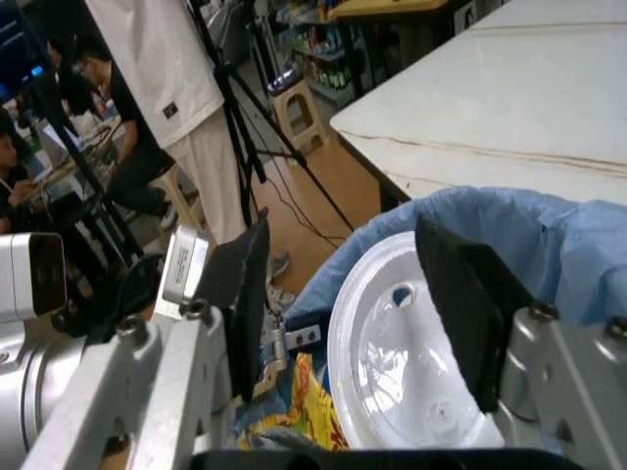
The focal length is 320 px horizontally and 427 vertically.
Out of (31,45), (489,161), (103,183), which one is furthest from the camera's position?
(103,183)

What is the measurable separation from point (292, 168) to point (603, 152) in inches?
91.59

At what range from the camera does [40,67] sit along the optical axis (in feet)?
5.669

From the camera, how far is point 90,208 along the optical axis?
2107mm

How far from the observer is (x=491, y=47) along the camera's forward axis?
0.686m

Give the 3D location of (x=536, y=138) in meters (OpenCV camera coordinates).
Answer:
(0.316, -0.105, 0.441)

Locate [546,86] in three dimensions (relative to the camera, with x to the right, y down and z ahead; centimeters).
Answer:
(38.0, -18.4, 50.9)

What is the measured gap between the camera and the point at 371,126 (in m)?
0.679

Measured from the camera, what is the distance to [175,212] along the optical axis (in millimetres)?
2591

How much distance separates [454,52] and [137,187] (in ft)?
7.753

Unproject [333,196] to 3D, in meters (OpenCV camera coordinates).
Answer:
(0.150, -0.213, 2.166)

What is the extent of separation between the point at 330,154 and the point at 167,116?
1.648 m

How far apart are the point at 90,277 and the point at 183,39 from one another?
6.571 ft

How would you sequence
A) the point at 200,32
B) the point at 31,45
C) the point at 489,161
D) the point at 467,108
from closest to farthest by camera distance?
the point at 489,161 → the point at 467,108 → the point at 200,32 → the point at 31,45

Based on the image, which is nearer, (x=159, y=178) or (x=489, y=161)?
(x=489, y=161)

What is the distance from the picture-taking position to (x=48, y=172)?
2300 millimetres

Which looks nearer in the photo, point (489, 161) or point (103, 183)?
point (489, 161)

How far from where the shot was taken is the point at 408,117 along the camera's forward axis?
0.637m

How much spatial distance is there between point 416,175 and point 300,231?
1.546m

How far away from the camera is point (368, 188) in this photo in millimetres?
2051

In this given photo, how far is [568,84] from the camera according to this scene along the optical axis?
48.9 cm

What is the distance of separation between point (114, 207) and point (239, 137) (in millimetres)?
1372

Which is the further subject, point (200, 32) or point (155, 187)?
point (155, 187)
